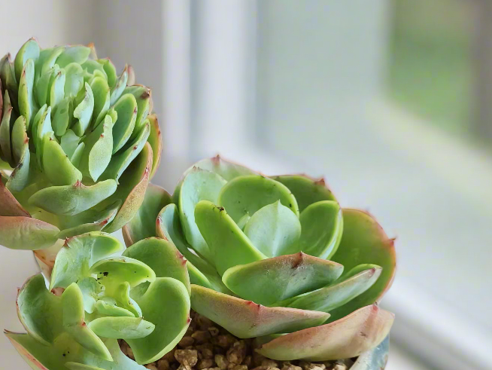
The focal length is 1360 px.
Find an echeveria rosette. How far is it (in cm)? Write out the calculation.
Location: (276, 258)
Edges: (148, 189), (391, 322)
Apparent size = √((391 - 148)² + (322 - 189)²) = 277 px
Physical size ≈ 7.2 cm
Depth = focal length · physical size / apparent size = 1360 · 7.2 / 277 = 35.4 cm
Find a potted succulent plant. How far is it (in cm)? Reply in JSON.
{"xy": [187, 345], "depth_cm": 36.5}
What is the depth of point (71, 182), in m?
0.338
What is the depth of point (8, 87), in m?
0.349
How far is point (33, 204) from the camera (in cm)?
34.5
